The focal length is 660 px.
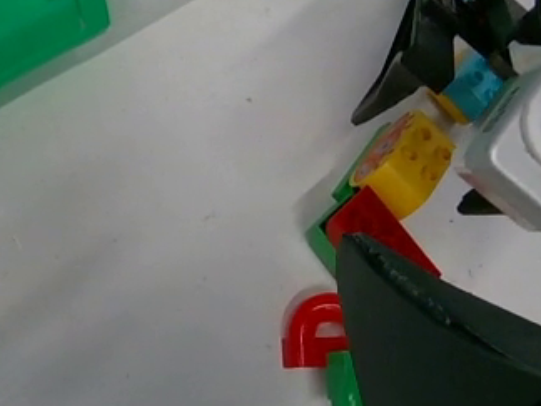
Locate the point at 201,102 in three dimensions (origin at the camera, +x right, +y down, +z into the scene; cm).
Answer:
(-4.1, -5.8, 37.7)

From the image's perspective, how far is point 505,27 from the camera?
299mm

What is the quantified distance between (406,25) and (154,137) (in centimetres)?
14.7

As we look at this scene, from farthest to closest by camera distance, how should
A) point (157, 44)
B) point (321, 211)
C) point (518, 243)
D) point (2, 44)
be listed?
point (518, 243) > point (321, 211) > point (157, 44) > point (2, 44)

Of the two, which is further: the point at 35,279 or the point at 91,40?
the point at 91,40

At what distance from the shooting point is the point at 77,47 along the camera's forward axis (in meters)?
0.35

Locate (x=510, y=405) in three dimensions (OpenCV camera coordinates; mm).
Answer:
(27, 23, 79)

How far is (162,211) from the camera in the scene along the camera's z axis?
353mm

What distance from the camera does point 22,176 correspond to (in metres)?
0.32

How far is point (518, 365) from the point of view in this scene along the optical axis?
81 mm

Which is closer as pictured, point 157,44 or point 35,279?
point 35,279

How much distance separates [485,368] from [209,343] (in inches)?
10.90

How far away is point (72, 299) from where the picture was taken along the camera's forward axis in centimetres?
32.2

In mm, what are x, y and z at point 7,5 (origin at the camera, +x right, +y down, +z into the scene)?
(-142, -107, 334)

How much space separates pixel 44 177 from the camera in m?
0.33

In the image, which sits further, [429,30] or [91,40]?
[91,40]

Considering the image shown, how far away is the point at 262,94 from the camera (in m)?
0.40

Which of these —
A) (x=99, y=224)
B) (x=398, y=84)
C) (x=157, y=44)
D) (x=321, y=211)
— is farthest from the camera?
(x=321, y=211)

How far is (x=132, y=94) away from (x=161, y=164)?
0.04m

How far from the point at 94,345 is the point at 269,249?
112 mm

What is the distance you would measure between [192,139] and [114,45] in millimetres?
69

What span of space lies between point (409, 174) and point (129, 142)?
15.5 cm

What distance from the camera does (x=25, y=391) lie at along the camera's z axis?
0.30 metres
